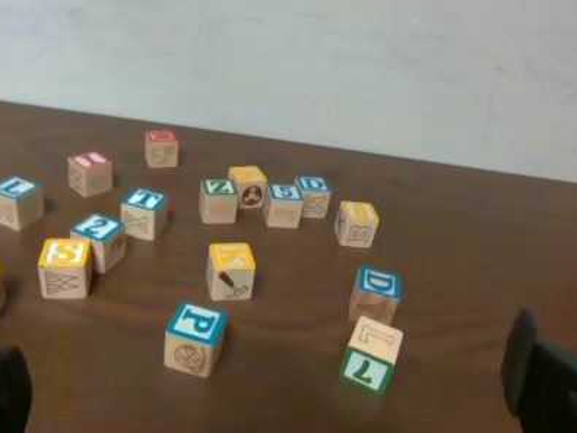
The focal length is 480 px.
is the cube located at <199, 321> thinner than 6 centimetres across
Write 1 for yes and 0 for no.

1

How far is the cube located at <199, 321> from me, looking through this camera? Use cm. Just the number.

28.7

